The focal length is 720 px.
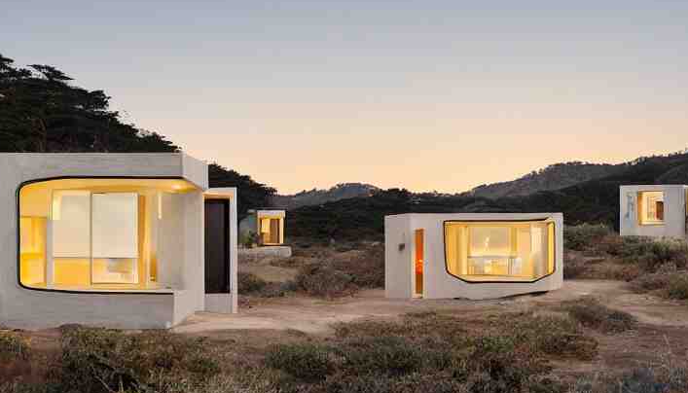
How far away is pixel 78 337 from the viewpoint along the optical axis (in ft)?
23.9

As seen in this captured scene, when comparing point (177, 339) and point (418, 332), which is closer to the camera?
point (177, 339)

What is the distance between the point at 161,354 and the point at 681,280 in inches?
498

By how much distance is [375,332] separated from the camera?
1061 cm

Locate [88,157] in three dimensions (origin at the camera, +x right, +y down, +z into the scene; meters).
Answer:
(-3.86, -0.60, 11.00)

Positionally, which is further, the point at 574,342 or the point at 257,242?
the point at 257,242

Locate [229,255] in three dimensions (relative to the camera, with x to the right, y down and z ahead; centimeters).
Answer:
(-216, 111, 1367)

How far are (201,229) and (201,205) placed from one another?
16.8 inches

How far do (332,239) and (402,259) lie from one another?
30475 millimetres

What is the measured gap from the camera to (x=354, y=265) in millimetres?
22338

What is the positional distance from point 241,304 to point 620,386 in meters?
11.4

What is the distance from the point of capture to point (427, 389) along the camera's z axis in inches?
190

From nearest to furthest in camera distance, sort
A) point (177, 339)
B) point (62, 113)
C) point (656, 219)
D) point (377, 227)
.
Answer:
point (177, 339) < point (656, 219) < point (62, 113) < point (377, 227)

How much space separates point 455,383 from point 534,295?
12.3 metres

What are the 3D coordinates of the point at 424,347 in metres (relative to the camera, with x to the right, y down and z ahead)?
(0.85, 1.59, 7.53)

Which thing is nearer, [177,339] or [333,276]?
[177,339]

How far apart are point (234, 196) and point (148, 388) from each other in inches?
352

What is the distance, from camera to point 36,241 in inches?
482

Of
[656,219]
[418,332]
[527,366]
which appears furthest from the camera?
[656,219]

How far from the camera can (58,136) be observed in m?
39.4

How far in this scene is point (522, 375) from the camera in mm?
5246

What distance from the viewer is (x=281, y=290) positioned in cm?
1817

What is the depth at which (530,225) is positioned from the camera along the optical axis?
17.5 meters
